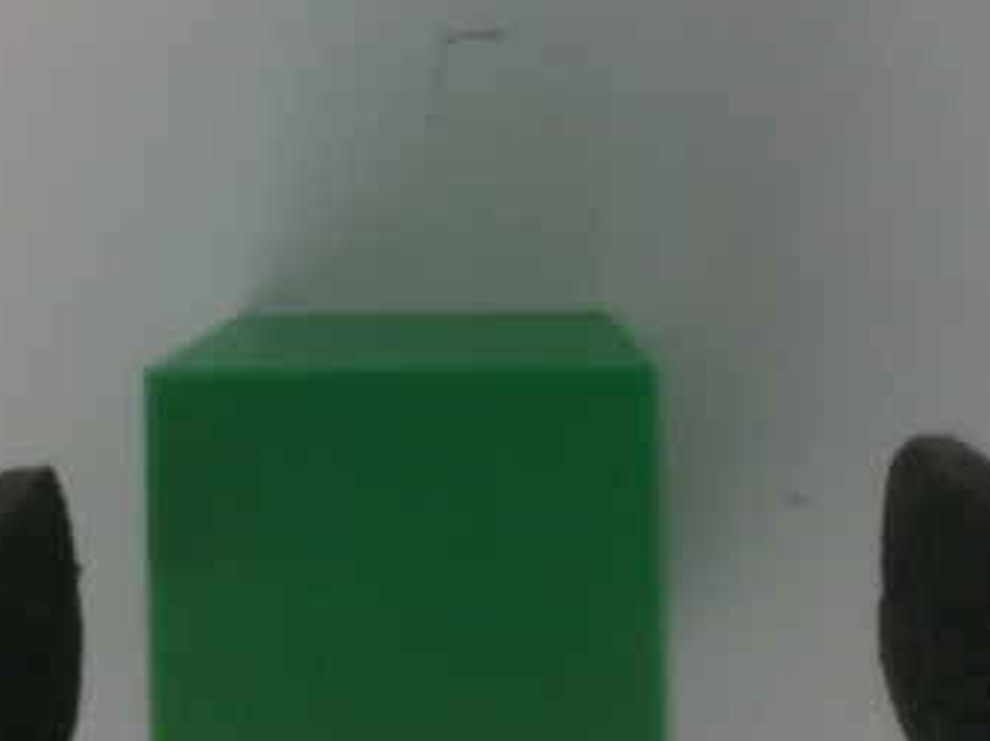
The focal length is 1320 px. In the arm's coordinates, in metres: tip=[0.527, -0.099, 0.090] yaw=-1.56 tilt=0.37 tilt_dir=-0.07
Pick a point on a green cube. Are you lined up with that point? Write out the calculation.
Green cube: at (399, 519)
Spot straight below the gripper: (481, 519)
Gap right in the image ≈ -0.008 m
Gap up in the image ≈ 0.001 m
Image right, in the arm's axes = (cos(yaw), sin(yaw)) = (cos(-1.56), sin(-1.56)) = (0.011, -1.000)
Image up, in the arm's axes = (-sin(yaw), cos(yaw)) = (1.000, 0.011)
Move = gap right × image right + gap up × image up = -0.008 × (0.011, -1.000) + 0.001 × (1.000, 0.011) = (0.001, 0.008) m
New position = tip + move = (0.527, -0.099) + (0.001, 0.008) = (0.528, -0.091) m
Distance to move = √(0.001² + 0.008²) = 0.008 m
Lined up (within 0.02 m)? 0.008 < 0.02, so yes
